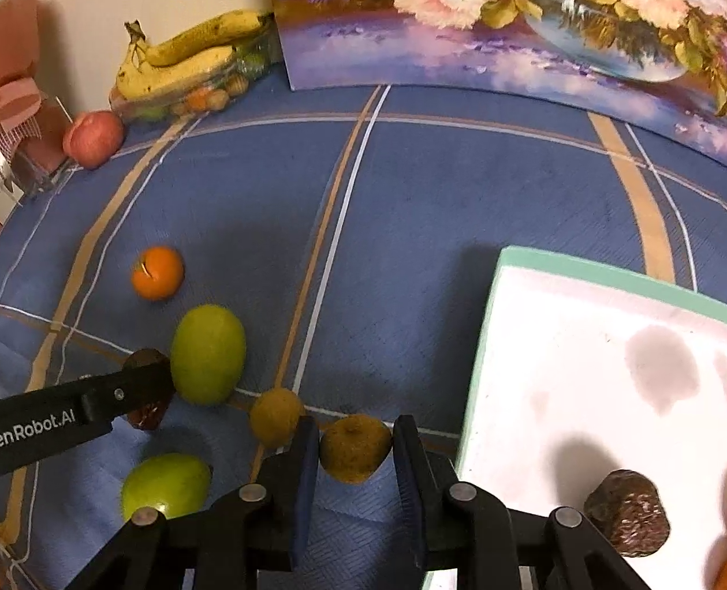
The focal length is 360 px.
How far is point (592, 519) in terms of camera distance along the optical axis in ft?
0.32

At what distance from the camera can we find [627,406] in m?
0.13

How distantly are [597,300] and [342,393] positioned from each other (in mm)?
141

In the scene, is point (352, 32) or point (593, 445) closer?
point (593, 445)

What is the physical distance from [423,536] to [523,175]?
0.724 ft

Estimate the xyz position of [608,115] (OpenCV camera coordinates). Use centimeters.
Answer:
(23.3, -18.0, 24.7)

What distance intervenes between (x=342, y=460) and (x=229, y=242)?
163mm

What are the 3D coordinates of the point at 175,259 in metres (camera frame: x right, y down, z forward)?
(-0.118, -0.025, 0.201)

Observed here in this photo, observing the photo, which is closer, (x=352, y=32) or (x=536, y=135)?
(x=536, y=135)

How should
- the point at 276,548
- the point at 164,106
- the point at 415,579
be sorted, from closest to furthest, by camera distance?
the point at 276,548
the point at 415,579
the point at 164,106

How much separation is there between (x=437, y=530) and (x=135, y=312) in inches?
8.90

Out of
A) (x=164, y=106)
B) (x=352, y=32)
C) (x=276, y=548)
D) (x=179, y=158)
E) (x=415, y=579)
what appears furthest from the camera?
(x=164, y=106)

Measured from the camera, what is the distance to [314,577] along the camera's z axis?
11.9 centimetres

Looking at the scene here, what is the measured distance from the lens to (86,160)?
1.039ft

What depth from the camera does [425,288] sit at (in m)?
0.18

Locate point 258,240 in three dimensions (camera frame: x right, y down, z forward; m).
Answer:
(-0.065, -0.035, 0.214)

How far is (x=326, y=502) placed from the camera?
0.14 metres

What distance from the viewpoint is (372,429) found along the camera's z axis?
0.11m

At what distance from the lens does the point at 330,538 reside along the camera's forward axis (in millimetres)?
128

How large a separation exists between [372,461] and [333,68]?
334mm

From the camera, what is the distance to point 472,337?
0.17 m

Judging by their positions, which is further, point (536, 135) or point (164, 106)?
point (164, 106)

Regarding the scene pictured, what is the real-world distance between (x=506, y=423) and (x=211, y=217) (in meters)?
0.23
